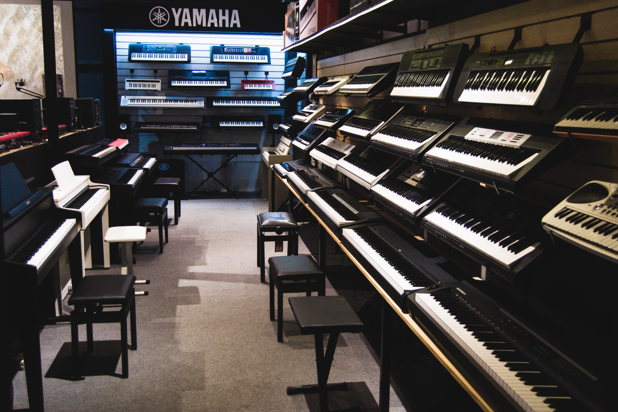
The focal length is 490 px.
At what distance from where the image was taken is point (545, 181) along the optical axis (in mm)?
2148

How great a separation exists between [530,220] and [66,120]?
4.73 m

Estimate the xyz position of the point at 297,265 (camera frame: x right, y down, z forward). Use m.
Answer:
(-0.08, 0.40, 3.33)

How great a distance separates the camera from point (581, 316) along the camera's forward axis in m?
1.86

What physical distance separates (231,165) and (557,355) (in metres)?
7.38

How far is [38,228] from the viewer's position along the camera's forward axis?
2.98 meters

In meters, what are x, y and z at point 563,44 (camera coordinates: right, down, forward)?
(0.93, -0.59, 1.78)

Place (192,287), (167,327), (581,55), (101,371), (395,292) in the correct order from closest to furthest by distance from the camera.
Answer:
1. (581,55)
2. (395,292)
3. (101,371)
4. (167,327)
5. (192,287)

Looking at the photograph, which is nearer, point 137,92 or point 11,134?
point 11,134

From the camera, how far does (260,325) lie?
11.7ft

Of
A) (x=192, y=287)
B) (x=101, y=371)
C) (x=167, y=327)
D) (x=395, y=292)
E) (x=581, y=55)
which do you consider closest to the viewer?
(x=581, y=55)

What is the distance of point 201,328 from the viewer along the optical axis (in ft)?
11.5

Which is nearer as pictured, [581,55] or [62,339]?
[581,55]

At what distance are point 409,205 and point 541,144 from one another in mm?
823

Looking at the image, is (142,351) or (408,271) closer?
(408,271)

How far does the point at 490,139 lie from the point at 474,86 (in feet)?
0.93

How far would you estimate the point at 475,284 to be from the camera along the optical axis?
82.4 inches

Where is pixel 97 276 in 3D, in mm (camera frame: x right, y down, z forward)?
(-1310, 436, 3033)

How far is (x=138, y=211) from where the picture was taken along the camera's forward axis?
5.12m

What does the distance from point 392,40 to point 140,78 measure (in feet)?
17.3

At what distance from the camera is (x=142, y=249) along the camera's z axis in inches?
209

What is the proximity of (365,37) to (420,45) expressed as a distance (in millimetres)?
1032

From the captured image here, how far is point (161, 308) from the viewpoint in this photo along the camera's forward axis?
3.83 m
